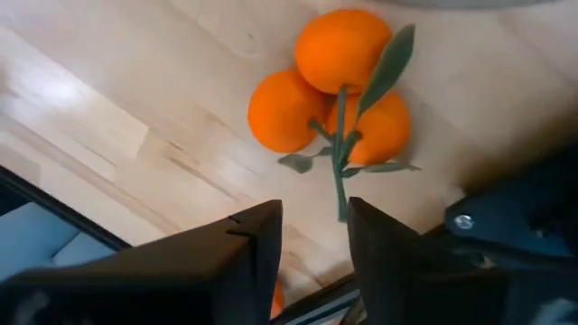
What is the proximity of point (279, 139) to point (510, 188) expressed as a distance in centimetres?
12.1

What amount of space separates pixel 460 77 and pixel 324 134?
73mm

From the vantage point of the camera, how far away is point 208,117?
0.206 m

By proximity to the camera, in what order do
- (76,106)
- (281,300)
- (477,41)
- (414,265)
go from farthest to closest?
(281,300) → (76,106) → (477,41) → (414,265)

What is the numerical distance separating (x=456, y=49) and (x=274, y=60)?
93mm

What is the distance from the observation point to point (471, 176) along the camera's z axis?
0.556 feet

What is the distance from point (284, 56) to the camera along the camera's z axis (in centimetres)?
16.5

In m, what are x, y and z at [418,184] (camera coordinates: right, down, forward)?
(0.083, 0.014, 0.184)

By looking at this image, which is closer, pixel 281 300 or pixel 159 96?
pixel 159 96

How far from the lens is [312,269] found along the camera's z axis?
264mm

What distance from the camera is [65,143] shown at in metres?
0.276

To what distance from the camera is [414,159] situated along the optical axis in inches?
6.88

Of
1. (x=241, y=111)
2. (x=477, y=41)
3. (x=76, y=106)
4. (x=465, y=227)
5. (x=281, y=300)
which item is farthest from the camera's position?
(x=281, y=300)

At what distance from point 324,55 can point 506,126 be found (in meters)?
0.104

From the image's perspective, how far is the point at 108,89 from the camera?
0.722 feet

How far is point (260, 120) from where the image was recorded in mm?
144

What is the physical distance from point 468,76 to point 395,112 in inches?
1.82

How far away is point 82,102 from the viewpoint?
0.777 ft

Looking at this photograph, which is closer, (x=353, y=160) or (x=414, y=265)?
(x=414, y=265)

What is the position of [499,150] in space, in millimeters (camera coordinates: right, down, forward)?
(115, -7, 156)

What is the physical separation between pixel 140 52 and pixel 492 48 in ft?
0.662

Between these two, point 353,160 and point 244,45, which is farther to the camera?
point 244,45

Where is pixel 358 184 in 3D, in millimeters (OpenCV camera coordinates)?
(48, 15, 198)
